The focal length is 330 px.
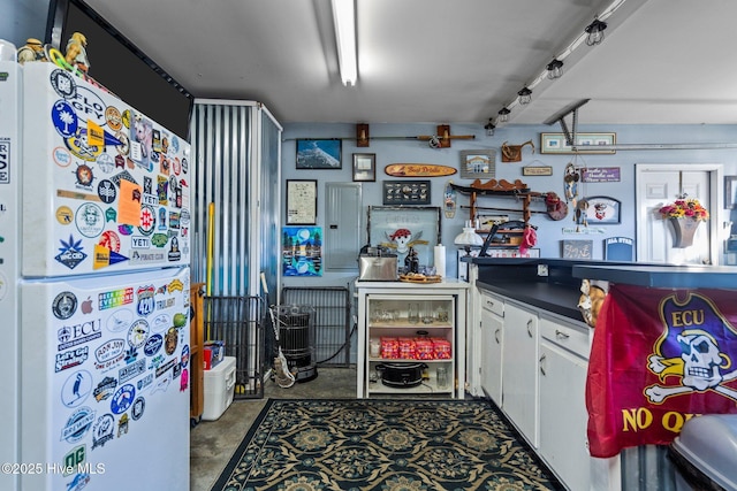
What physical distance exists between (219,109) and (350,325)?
7.77ft

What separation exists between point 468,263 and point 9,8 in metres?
3.01

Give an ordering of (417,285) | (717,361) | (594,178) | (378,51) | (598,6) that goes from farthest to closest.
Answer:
(594,178), (417,285), (378,51), (598,6), (717,361)

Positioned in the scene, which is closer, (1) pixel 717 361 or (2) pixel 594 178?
(1) pixel 717 361

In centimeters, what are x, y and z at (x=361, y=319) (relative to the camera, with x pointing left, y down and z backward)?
(6, 60, -266)

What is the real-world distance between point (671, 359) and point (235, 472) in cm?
203

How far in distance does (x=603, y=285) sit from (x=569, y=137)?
266 centimetres

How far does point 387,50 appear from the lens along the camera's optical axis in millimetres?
2115

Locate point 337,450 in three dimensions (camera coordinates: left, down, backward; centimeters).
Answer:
(18, 123, -196)

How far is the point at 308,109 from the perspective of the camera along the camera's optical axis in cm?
312

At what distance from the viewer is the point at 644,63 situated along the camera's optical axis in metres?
2.25

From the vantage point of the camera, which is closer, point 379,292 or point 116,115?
point 116,115

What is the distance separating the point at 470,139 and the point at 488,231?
99 centimetres

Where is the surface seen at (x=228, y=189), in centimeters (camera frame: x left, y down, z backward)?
(122, -49, -285)

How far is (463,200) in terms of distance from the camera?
345cm

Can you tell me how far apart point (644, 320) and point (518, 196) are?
253cm

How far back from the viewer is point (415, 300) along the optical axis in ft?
9.68

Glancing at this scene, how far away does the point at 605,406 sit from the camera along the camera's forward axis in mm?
1055

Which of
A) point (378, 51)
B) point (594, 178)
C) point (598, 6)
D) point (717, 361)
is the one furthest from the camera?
point (594, 178)

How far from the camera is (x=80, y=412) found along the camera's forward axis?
2.95 ft

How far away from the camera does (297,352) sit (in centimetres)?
300

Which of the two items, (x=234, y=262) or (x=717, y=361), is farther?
(x=234, y=262)

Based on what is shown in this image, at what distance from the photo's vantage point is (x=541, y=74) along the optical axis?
233cm
